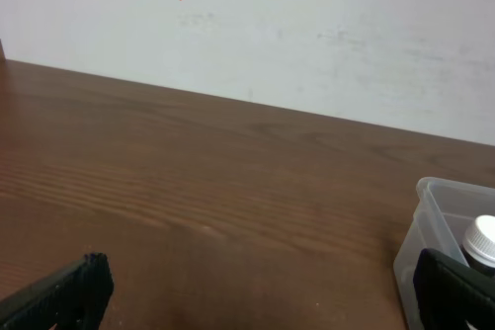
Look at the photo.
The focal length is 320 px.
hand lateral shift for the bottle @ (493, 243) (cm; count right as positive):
+14.9
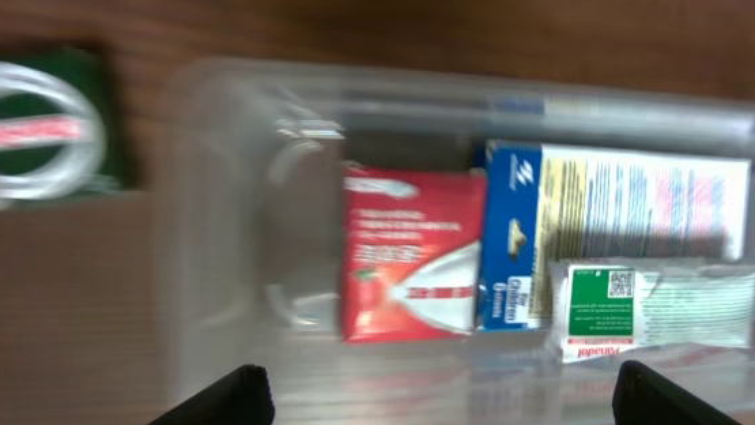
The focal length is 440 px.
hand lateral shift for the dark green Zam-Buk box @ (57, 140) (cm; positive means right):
-16.0
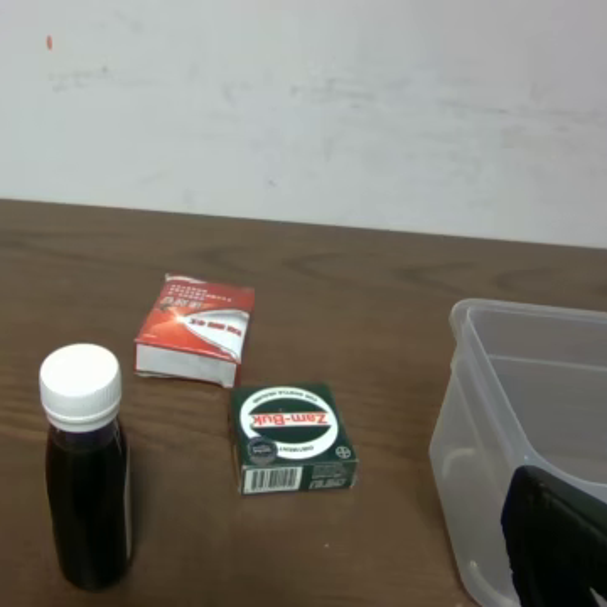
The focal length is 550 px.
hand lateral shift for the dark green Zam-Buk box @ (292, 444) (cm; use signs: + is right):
+3.3
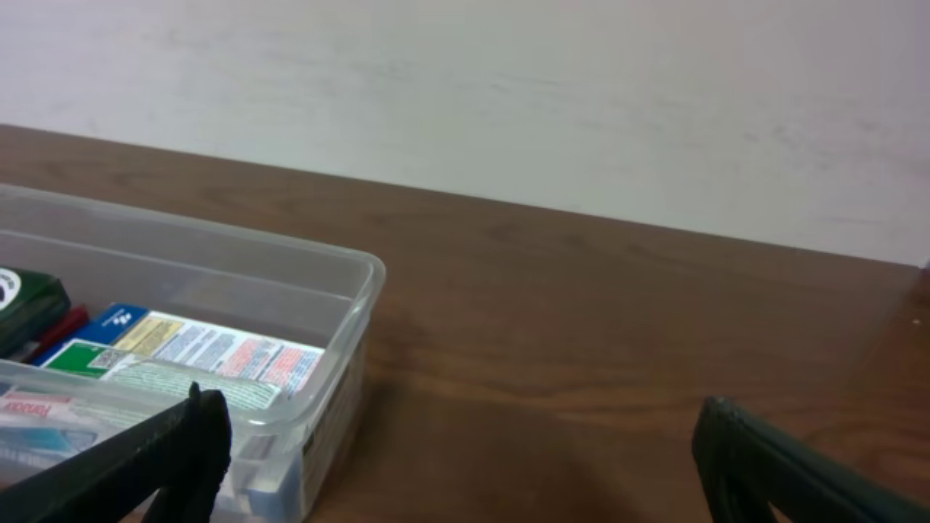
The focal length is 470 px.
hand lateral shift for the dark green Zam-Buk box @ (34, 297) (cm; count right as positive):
-24.0
